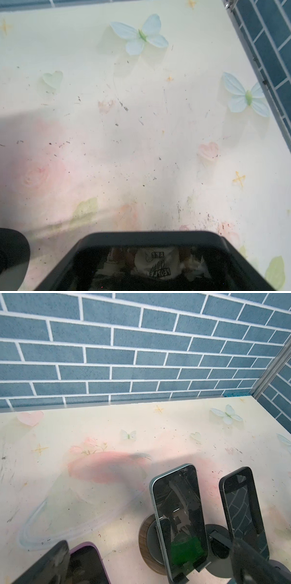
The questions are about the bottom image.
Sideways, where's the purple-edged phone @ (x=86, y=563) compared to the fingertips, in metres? left by 0.056 metres
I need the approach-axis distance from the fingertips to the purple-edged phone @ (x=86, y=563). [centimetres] around 3.1 centimetres
